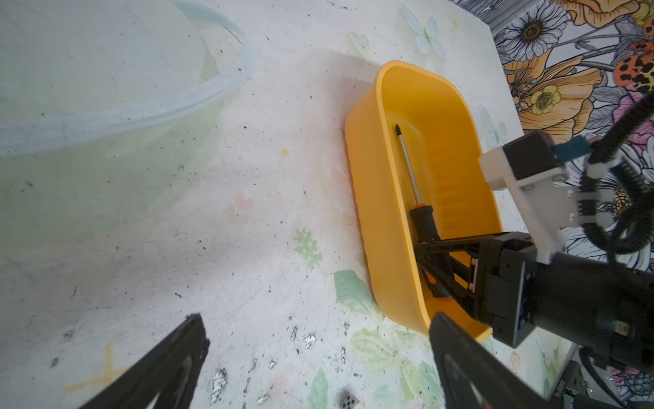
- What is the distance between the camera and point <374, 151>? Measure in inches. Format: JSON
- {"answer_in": 8}
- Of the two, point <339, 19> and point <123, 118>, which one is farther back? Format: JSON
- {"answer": "point <339, 19>"}
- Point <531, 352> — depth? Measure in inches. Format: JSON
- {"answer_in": 15}
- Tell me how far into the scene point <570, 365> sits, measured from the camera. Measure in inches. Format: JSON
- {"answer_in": 16}
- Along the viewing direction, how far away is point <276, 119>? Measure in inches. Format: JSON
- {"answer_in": 9}
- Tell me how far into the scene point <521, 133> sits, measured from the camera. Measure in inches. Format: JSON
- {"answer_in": 22}
